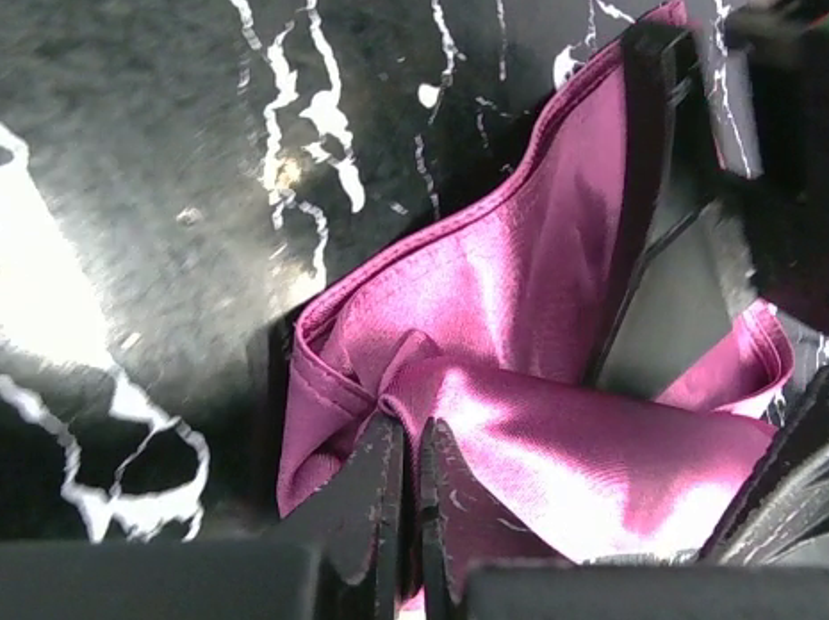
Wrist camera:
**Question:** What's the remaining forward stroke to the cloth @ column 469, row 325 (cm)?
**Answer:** Approx. 3.7 cm.

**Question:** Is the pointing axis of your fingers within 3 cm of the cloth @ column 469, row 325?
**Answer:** Yes.

